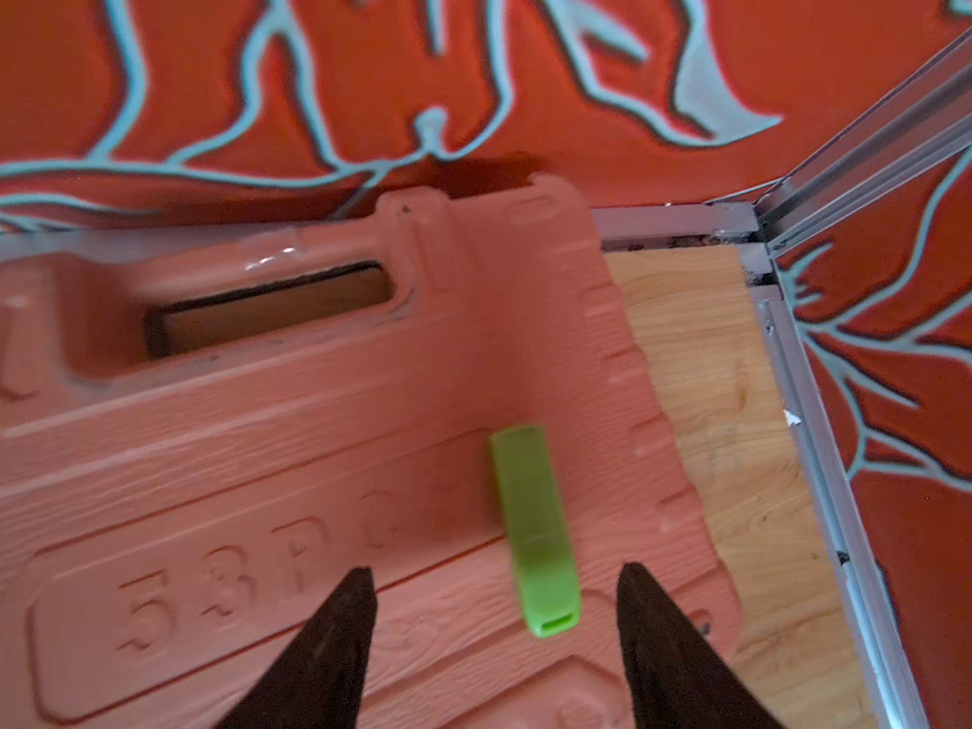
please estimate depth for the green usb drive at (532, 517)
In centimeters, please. Its depth is about 13.0 cm.
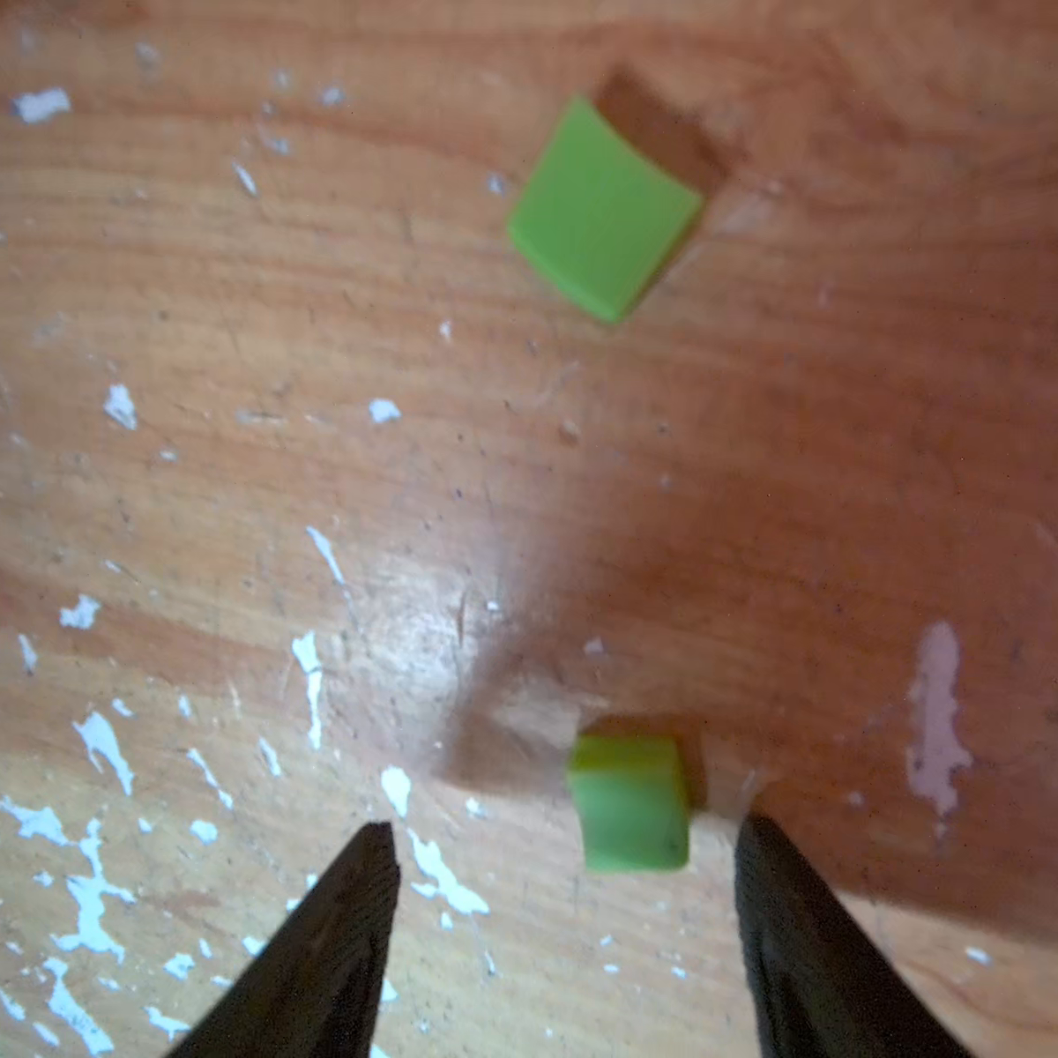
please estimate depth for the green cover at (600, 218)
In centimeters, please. Its depth is about 7.0 cm.
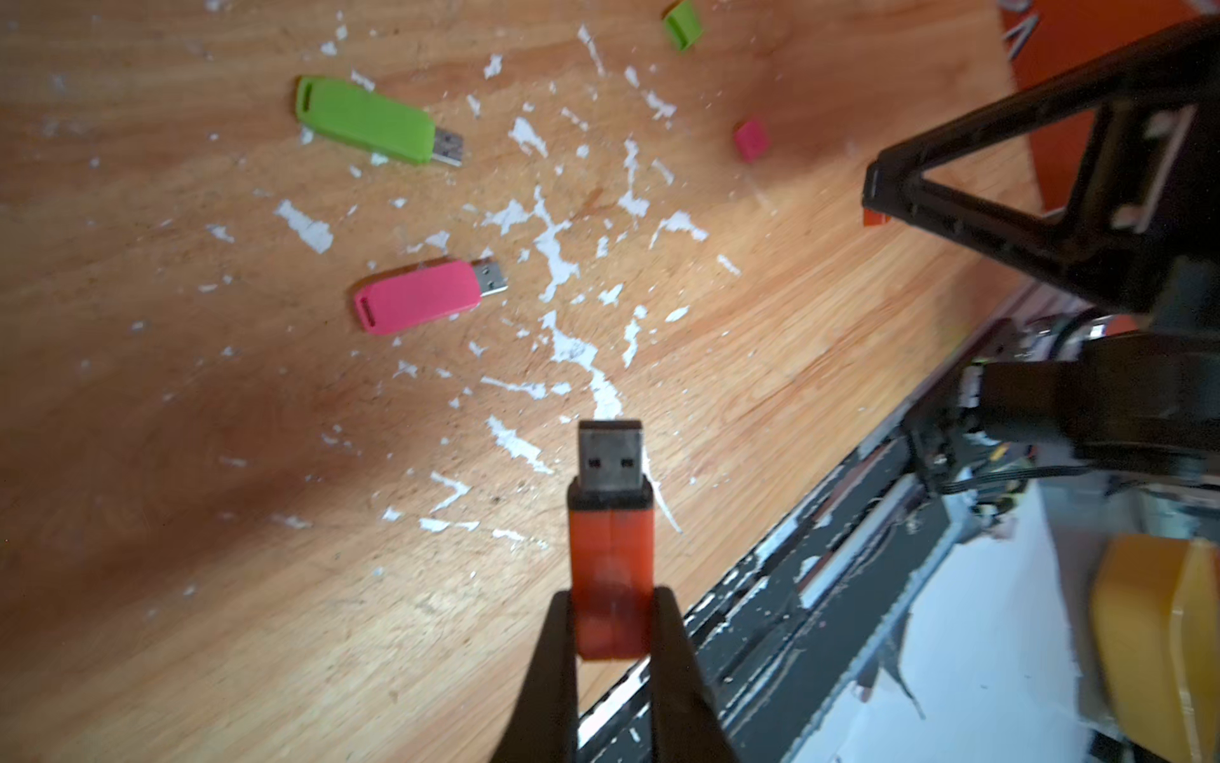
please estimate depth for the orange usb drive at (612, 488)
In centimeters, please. Its depth is about 8.4 cm.
